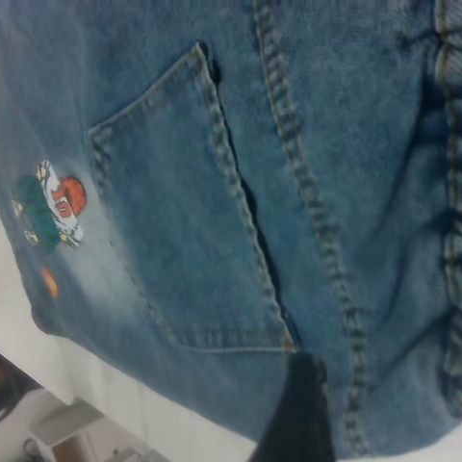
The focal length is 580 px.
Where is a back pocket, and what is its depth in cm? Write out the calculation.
Location: (166, 175)
Edge pixels: (143, 94), (220, 349)
Span in the image = √((220 − 143)² + (349 − 94)²) = 266 px
True span ≈ 11.8 cm
Distance from the camera = focal length × true span ÷ span in the image = 580 × 11.8 ÷ 266 = 25.7 cm
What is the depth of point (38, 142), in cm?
37.8
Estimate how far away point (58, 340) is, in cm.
52.6
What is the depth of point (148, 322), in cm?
32.9
